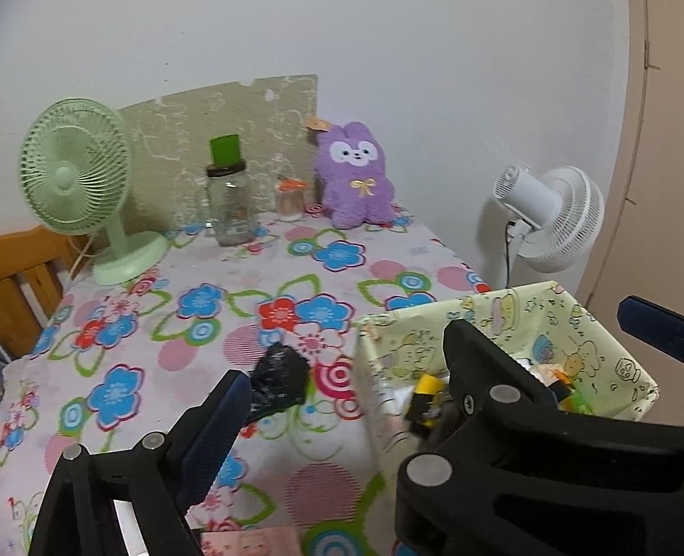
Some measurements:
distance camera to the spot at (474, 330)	4 in
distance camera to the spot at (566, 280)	43 in
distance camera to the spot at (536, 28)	22 in
